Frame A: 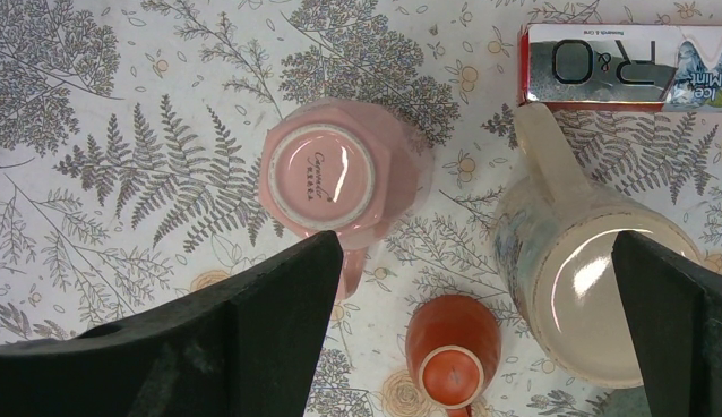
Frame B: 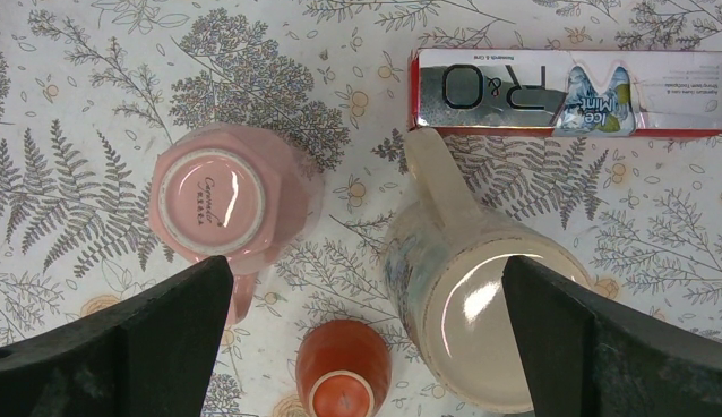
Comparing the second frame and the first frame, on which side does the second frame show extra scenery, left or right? right
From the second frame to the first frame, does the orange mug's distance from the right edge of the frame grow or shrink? shrink
